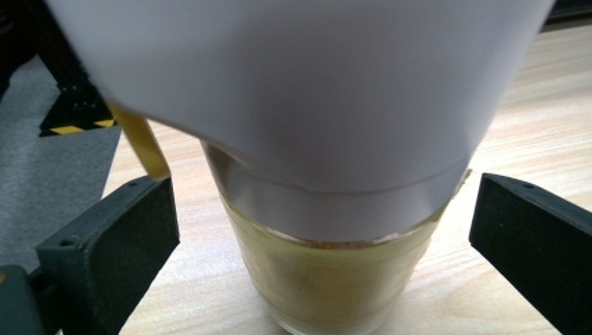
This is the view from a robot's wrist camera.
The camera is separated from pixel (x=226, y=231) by 22.9cm.
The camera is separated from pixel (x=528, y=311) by 17.7cm.
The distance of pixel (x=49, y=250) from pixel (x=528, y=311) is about 23.0cm.
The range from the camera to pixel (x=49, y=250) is 5.6cm.
